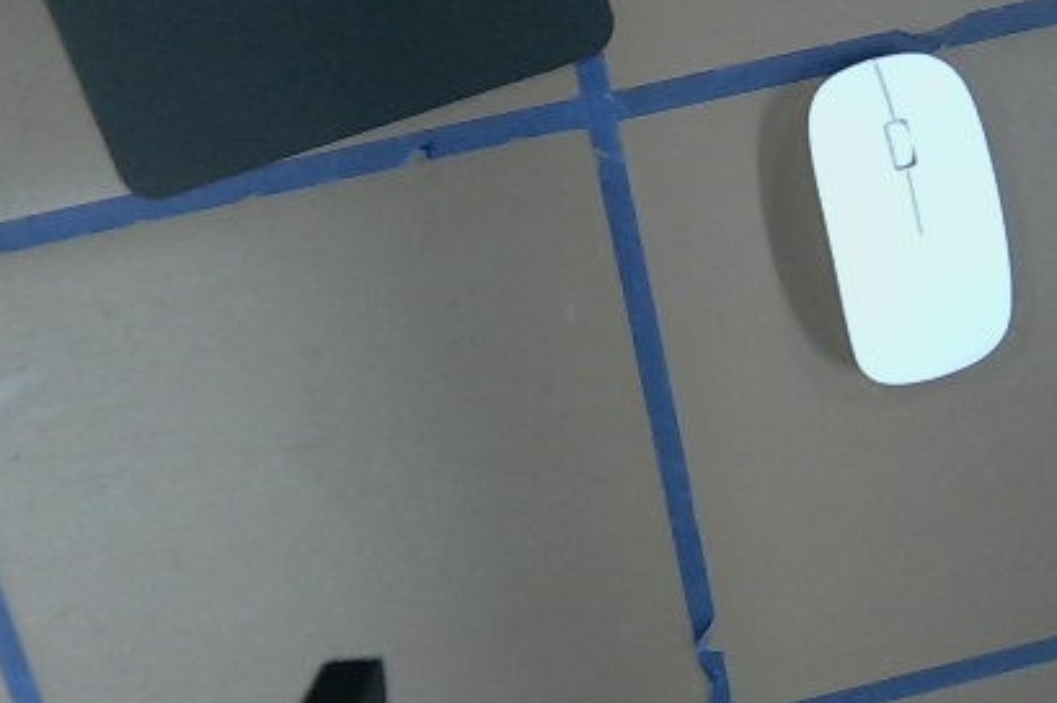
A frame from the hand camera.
Q1. what depth is the white mouse at
[inches]
A1. 15.3 in

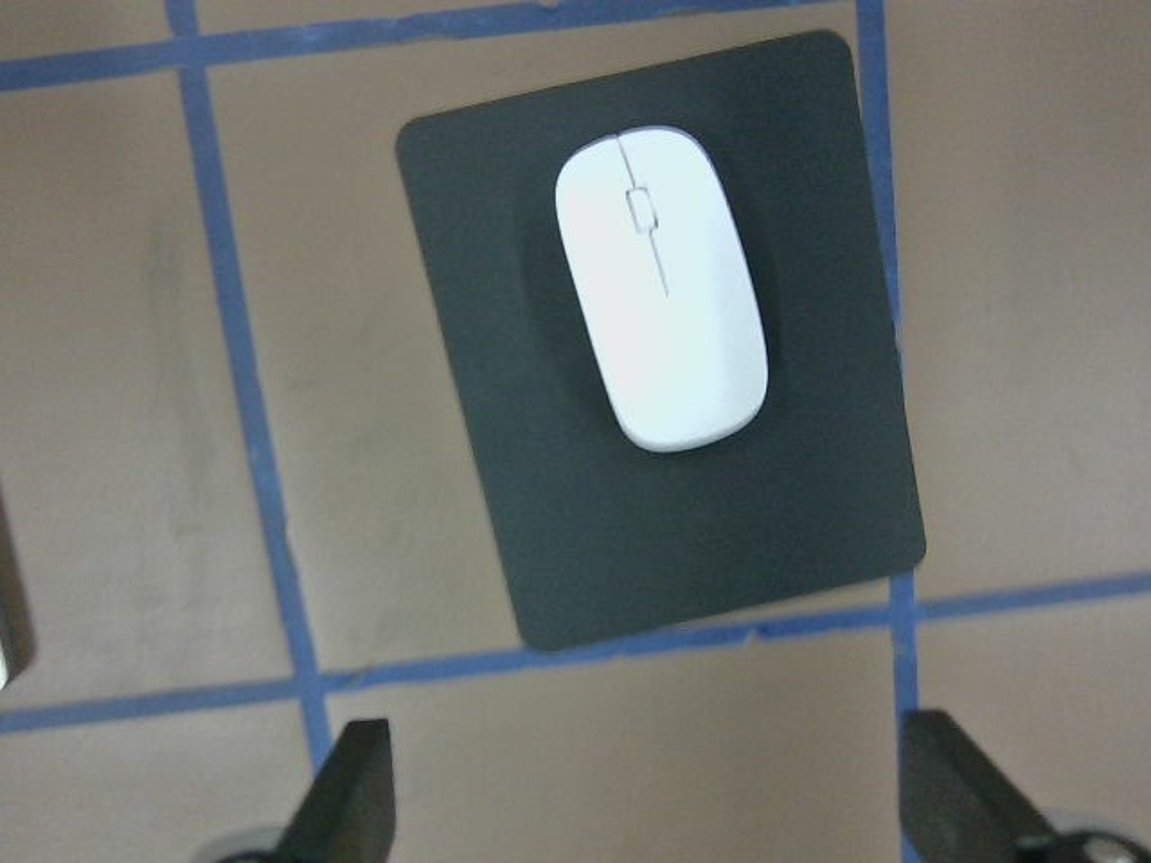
Q2. what depth is the white mouse at
[inches]
A2. 11.4 in

